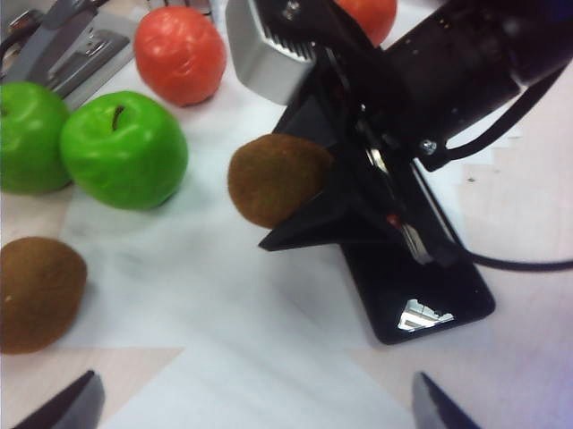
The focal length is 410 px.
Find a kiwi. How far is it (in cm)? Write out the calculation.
Position in the image: (45, 273)
Edges: (43, 238), (43, 347)
Size in the image = 347 - 238 = 109 px
Physical size ≈ 6.4 cm
Depth = focal length * physical size / size in the image = 410 * 6.4 / 109 = 24.1 cm
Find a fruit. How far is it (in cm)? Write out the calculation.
Position in the image: (124, 145)
Edges: (95, 196), (155, 101)
Size in the image = sqrt((155 - 95)^2 + (196 - 101)^2) = 112 px
Physical size ≈ 7.5 cm
Depth = focal length * physical size / size in the image = 410 * 7.5 / 112 = 27.5 cm
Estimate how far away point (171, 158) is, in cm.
27.7
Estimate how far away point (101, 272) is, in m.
0.285
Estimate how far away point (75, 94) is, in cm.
37.2
